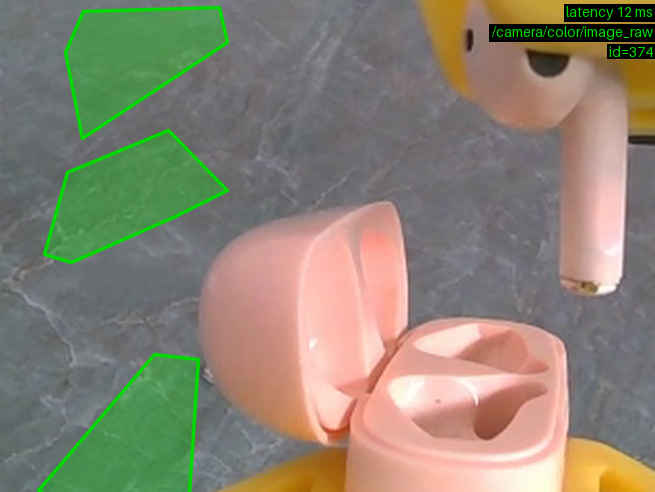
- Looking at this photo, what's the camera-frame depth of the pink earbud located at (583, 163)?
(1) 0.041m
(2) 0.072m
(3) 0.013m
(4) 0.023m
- (2)
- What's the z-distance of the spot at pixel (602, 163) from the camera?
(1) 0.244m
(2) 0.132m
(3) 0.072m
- (3)
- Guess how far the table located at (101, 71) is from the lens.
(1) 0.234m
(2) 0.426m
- (2)
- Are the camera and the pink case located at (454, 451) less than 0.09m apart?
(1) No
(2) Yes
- (2)
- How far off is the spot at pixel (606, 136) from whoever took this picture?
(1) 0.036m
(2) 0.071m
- (2)
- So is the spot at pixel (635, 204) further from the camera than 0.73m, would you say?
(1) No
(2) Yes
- (1)
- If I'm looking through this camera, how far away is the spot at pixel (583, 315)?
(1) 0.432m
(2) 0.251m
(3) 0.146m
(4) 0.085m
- (1)
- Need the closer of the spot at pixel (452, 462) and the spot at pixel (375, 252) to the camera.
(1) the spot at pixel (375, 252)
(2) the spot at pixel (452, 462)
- (2)
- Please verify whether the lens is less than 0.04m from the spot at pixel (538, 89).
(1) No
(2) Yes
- (1)
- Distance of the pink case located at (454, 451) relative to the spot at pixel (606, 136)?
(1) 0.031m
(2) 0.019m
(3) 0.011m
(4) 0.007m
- (1)
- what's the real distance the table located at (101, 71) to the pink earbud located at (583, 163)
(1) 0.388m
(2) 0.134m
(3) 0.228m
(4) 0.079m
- (1)
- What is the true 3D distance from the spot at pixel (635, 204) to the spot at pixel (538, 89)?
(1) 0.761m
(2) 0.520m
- (2)
